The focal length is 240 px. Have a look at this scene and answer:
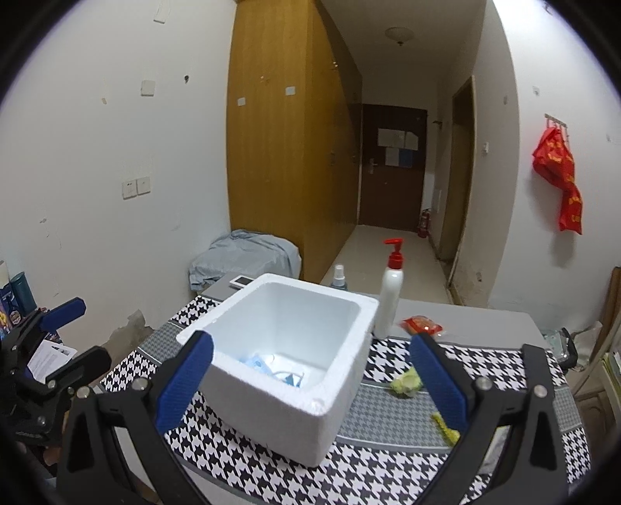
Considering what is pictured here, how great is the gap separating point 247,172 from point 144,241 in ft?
2.71

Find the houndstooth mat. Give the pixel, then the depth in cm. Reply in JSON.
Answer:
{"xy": [388, 458], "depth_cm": 22.2}

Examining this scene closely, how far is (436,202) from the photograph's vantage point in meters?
2.97

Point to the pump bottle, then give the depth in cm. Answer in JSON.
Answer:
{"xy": [390, 289], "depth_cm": 40.1}

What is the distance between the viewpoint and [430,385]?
3.21 inches

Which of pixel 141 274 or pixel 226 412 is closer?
pixel 226 412

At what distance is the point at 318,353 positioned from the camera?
0.34 m

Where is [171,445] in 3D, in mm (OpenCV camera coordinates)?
(-196, 255, 218)

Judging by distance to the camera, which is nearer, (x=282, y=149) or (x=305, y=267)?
(x=282, y=149)

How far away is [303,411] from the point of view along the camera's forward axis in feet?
0.51

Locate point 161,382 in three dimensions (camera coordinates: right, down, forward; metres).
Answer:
(-0.054, 0.043, 0.066)

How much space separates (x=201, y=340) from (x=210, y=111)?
1628 mm

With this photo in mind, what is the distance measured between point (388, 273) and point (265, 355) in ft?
0.82

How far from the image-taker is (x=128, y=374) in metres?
0.32

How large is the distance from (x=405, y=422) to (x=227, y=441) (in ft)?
0.84

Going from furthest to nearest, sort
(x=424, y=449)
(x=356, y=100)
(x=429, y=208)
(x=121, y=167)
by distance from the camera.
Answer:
(x=429, y=208) > (x=356, y=100) > (x=121, y=167) > (x=424, y=449)

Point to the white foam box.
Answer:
[342, 396]

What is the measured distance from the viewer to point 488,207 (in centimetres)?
129.5

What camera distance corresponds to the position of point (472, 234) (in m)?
1.58

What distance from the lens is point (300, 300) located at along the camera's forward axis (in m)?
0.33

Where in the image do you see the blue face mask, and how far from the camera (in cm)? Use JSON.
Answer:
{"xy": [257, 363], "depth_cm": 30.7}
